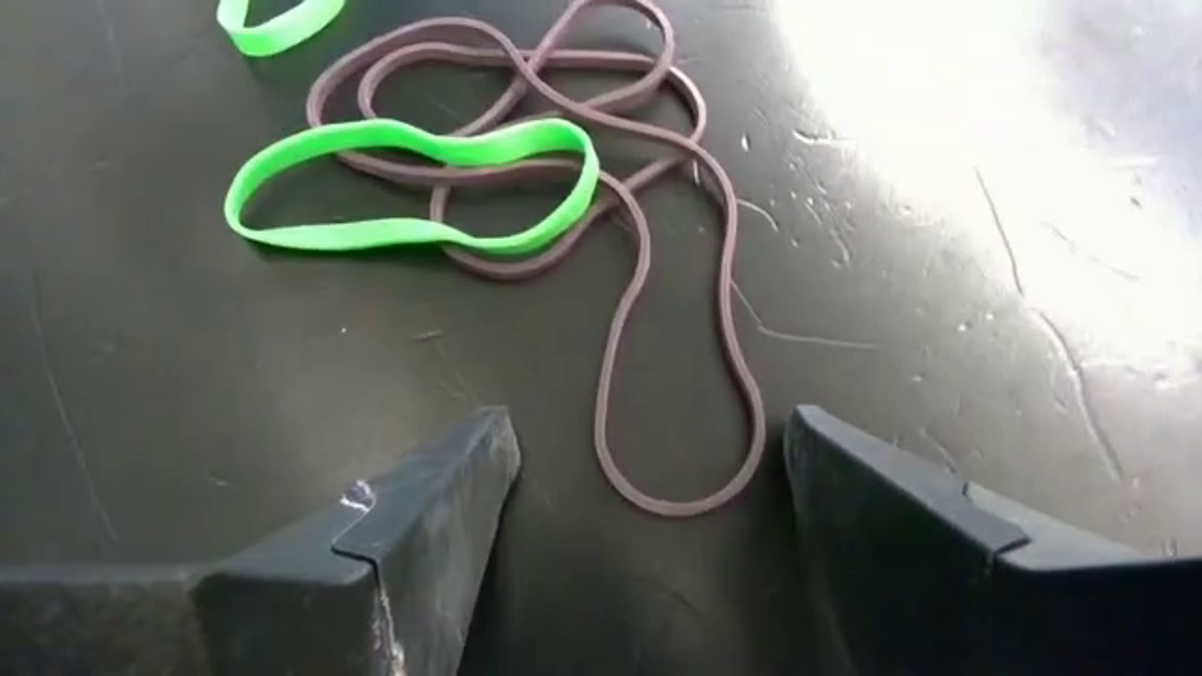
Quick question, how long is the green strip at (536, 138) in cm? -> 7.0 cm.
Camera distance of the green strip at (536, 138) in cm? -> 12.5 cm.
